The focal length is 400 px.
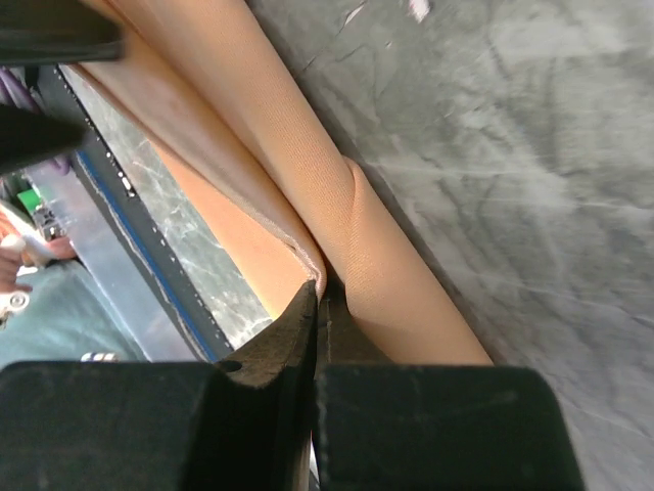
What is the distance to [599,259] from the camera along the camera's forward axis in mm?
81

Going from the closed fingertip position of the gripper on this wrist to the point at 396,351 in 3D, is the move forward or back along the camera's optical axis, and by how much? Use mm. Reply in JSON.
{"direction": "back", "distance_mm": 33}

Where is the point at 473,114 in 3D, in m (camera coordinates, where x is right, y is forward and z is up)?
(0.029, 0.084, 0.027)

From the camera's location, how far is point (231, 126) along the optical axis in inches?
5.08

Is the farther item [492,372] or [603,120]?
[603,120]

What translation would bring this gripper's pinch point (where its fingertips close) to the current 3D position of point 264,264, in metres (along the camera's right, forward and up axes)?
(-0.023, 0.014, 0.010)

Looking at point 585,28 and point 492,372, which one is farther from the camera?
point 585,28

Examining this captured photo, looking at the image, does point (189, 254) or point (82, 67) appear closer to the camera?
point (82, 67)

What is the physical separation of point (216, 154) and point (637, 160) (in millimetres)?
111

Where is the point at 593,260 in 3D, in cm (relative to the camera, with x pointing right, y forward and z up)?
(5.3, 8.2, -0.3)

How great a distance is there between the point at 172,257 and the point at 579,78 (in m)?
0.281

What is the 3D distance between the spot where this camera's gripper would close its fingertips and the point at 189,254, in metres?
0.149

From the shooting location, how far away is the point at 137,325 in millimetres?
608

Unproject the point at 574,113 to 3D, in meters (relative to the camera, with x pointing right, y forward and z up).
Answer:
(0.043, 0.071, 0.023)

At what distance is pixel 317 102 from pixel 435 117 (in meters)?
0.039

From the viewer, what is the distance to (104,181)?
0.323m

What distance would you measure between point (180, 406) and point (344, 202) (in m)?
0.089

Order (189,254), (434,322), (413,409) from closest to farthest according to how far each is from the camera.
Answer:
(413,409) < (434,322) < (189,254)

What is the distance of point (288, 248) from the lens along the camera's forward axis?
5.58 inches

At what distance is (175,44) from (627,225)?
13.0cm

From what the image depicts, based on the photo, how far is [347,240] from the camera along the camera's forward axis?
0.386 ft

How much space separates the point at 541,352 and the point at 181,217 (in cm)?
20.7

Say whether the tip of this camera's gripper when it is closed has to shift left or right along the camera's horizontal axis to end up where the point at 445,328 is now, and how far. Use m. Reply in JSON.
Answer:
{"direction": "right", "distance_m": 0.036}

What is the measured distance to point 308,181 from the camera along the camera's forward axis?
0.119m

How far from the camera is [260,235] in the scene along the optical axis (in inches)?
6.07

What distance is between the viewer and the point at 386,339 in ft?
0.381

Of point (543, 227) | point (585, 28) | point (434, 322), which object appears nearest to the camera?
point (585, 28)
